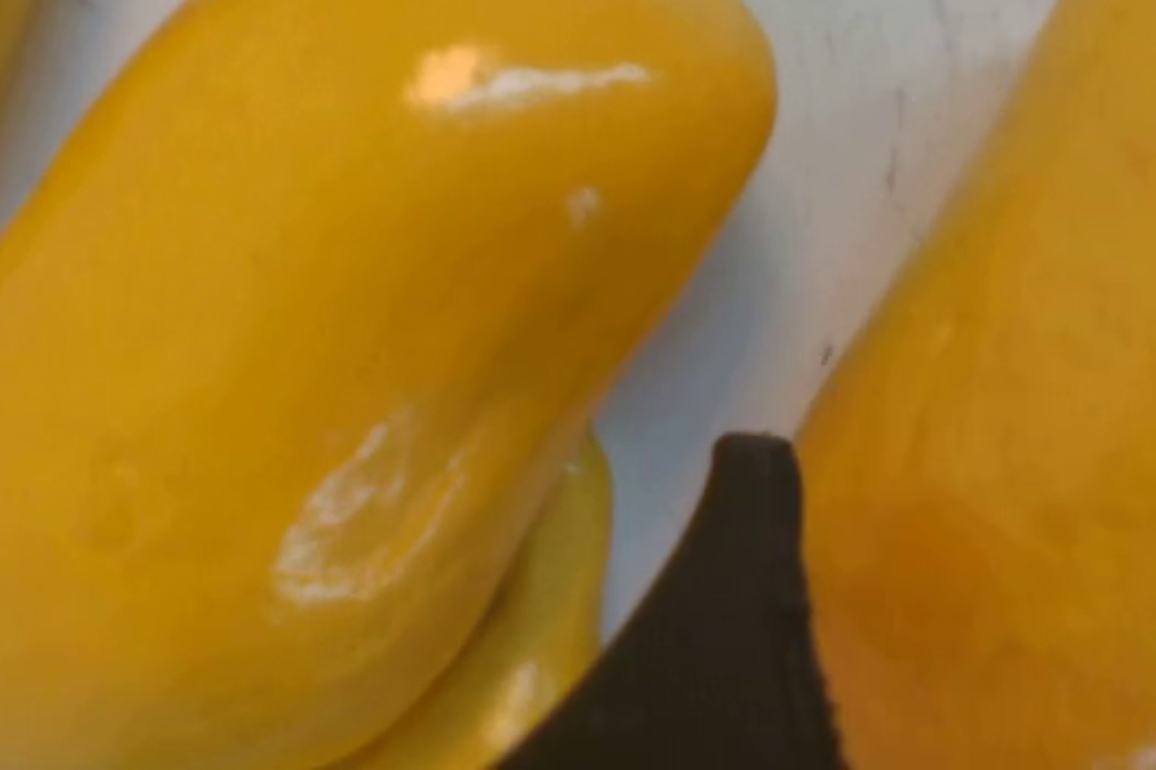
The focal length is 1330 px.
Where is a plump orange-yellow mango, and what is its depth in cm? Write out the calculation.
Pixel: (335, 273)
Endpoints: (45, 180), (549, 486)
Size in the image = √((549 - 45)² + (486 - 180)²) = 590 px
Real size ≈ 5.7 cm
Depth = focal length · real size / size in the image = 1330 · 5.7 / 590 = 12.8 cm
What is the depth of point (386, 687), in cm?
13.5
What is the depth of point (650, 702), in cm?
6.3
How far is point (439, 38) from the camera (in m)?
0.119
